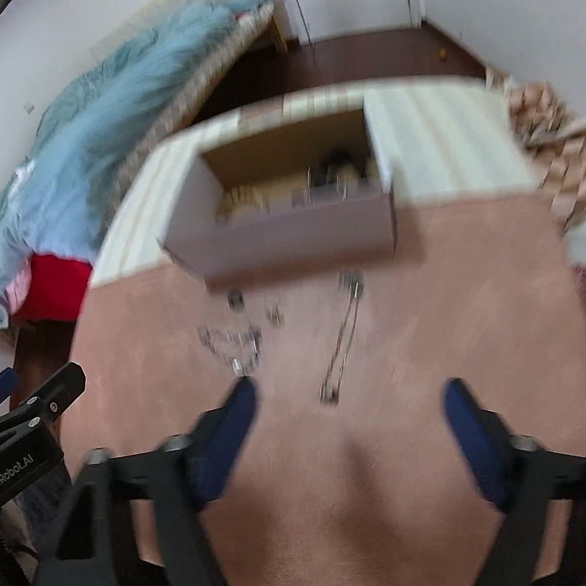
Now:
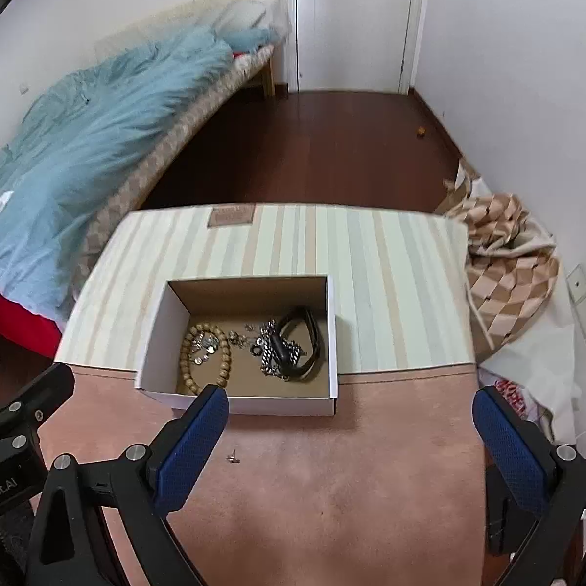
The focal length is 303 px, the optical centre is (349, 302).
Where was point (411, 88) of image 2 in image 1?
[423, 20]
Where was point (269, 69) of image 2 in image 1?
[275, 26]
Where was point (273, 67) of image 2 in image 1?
[279, 24]
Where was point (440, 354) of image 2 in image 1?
[502, 178]
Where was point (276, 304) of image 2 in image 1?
[315, 154]
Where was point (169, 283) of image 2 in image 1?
[199, 156]
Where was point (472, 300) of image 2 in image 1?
hidden
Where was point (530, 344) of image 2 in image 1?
out of view
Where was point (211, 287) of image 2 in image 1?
[243, 143]
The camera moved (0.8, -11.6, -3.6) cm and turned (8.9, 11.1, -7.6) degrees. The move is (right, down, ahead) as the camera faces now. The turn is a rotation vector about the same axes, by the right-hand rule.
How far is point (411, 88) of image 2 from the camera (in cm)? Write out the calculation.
Match in image 1: (423, 20)
Lens distortion: too large to triangulate
Estimated depth: about 190.8 cm
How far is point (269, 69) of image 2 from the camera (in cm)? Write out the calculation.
Match in image 1: (275, 26)
Lens distortion: too large to triangulate
Estimated depth: about 160.7 cm
